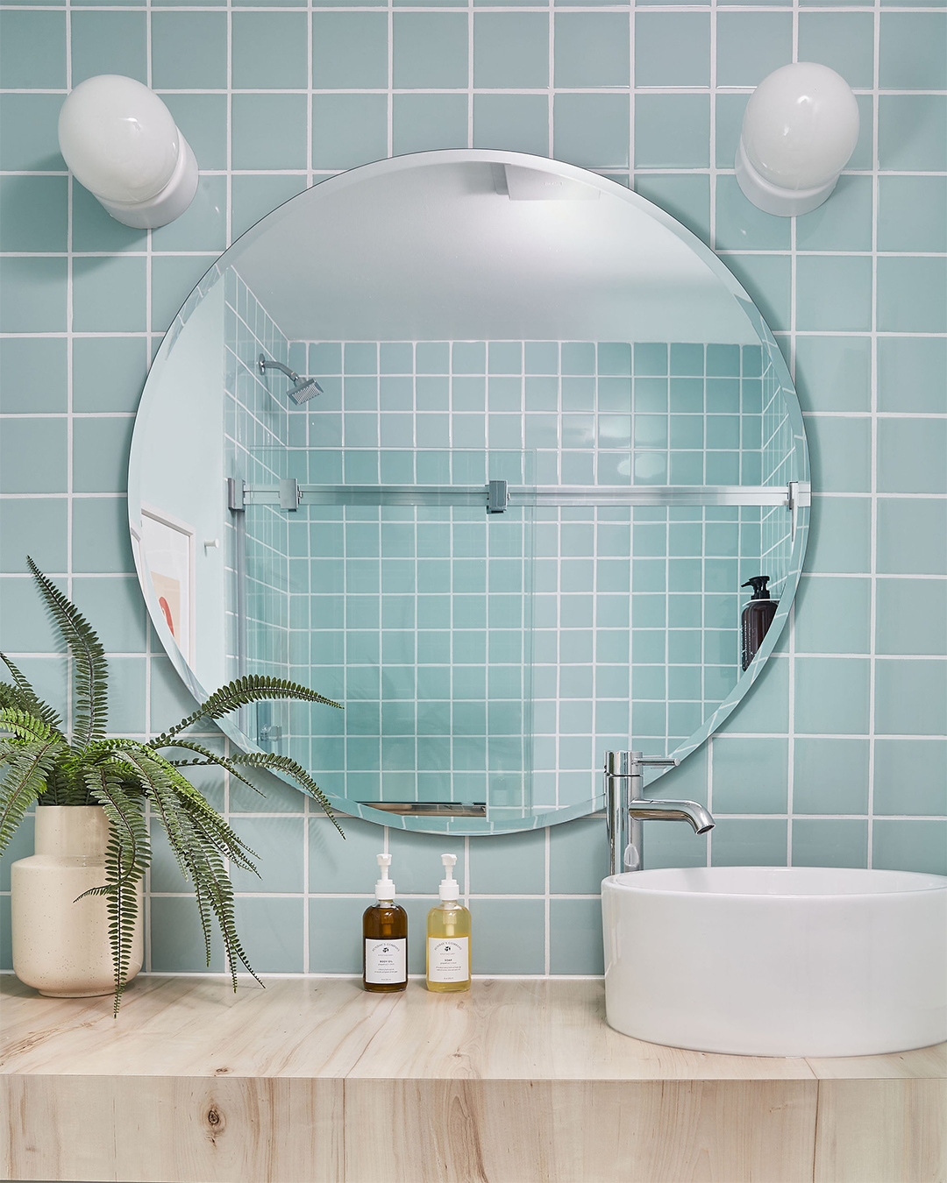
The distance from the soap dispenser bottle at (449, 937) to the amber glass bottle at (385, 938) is 8 cm.
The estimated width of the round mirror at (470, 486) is 90 cm.
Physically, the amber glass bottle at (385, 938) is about 17 cm in length.
